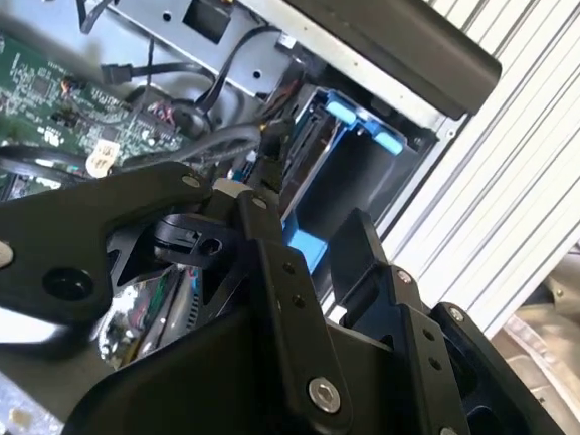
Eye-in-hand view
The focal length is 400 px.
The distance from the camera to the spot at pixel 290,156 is 8.6 in.
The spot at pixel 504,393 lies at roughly 3.6 in from the camera.
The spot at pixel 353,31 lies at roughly 7.1 in from the camera.
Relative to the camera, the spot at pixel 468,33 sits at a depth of 13.6 in.
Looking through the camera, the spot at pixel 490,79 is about 7.6 in away.
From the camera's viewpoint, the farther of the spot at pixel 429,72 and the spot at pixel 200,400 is the spot at pixel 429,72.
